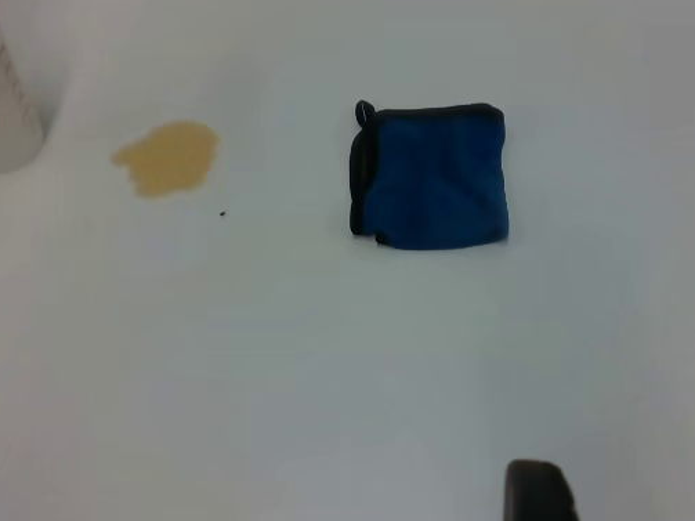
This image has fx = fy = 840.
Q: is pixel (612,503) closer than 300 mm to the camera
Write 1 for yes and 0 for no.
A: 0
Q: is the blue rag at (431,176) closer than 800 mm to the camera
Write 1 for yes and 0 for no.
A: 1
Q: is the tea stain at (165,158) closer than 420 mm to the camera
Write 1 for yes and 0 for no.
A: 0
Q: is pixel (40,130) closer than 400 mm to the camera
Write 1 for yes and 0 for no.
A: 0
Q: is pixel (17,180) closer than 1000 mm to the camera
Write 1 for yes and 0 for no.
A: 1
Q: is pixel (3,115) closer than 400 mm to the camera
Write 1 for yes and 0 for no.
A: 0
